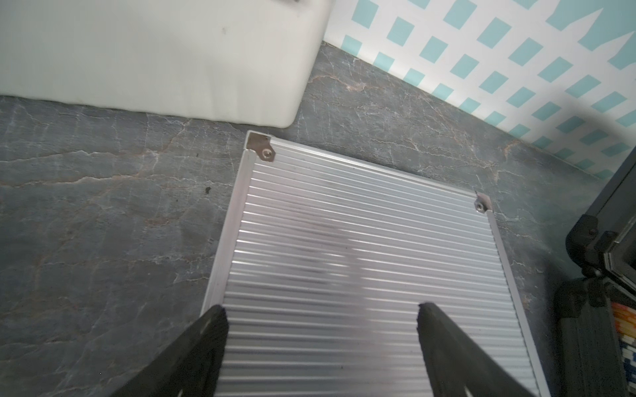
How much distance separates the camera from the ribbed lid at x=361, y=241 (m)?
Estimated at 0.148m.
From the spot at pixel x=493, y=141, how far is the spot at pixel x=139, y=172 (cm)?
Roughly 47.1cm in a straight line.
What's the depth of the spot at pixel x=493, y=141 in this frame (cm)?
36.5cm from the camera.
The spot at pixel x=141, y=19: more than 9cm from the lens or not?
Yes.
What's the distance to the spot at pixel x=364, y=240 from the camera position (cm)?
I'd say 14.9cm.
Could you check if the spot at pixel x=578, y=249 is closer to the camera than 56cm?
Yes.
